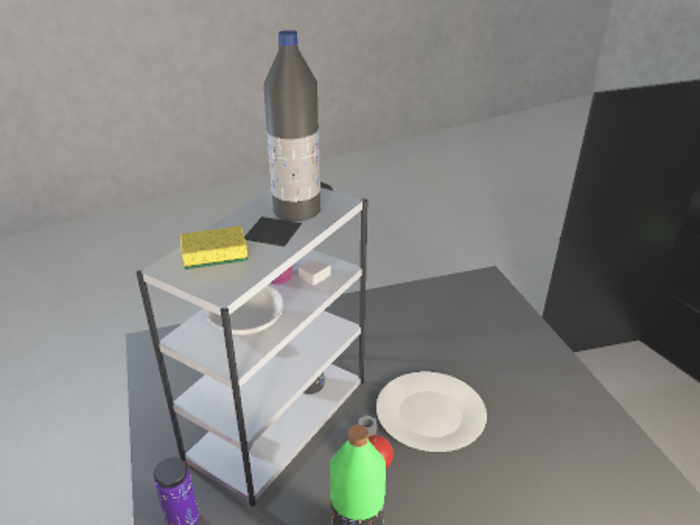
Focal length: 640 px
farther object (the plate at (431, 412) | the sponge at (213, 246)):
The plate
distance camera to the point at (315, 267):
1.26 m
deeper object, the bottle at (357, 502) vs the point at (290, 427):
The point at (290, 427)
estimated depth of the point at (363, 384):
1.48 m
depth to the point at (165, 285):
1.00 m
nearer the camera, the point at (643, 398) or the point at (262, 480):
The point at (262, 480)
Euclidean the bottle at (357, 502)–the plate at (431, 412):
0.46 m
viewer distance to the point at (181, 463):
1.10 m
